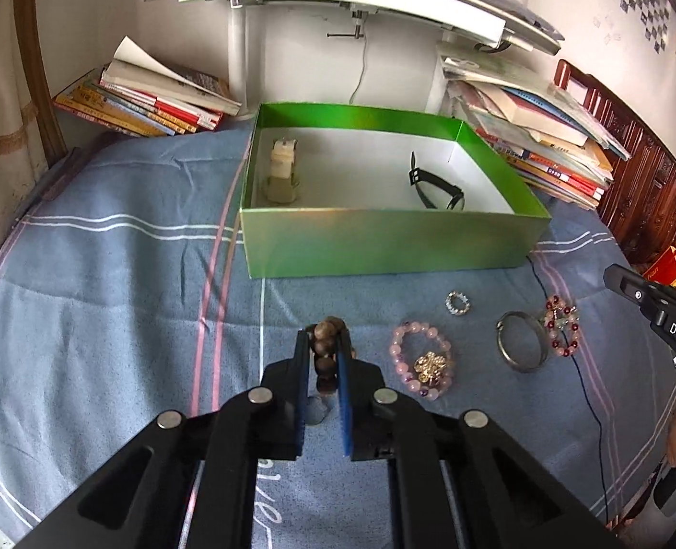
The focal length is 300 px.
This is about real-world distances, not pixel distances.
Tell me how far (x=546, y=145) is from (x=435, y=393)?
0.37 meters

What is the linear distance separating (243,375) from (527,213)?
0.30 m

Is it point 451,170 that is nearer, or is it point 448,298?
point 448,298

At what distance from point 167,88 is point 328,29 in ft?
0.96

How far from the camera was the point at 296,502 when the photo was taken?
0.14 meters

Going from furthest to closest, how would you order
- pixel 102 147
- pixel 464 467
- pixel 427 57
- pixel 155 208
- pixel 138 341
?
pixel 427 57 > pixel 102 147 > pixel 155 208 > pixel 138 341 > pixel 464 467

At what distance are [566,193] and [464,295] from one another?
35.5 centimetres

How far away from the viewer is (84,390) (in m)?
0.15

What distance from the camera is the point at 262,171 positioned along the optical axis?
284 mm

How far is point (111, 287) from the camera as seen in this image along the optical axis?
0.661 ft

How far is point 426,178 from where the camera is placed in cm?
32.8

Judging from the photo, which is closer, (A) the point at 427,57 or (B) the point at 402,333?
(B) the point at 402,333

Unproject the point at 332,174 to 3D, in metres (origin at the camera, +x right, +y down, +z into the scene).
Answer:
(-0.005, -0.116, 0.331)

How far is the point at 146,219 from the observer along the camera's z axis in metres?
0.26

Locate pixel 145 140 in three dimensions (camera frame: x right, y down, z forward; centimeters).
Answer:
(-28.9, -20.3, 34.3)

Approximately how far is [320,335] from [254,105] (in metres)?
0.51

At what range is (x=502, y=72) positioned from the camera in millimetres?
263

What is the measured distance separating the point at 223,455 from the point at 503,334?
24.4 cm

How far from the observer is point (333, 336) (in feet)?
0.39

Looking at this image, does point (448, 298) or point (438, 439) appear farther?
point (448, 298)

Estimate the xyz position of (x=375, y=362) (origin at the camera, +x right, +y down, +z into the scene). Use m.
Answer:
(0.027, 0.063, 0.202)

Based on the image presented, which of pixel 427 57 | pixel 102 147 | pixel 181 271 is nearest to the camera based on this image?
pixel 181 271

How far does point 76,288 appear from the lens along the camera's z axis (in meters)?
0.19
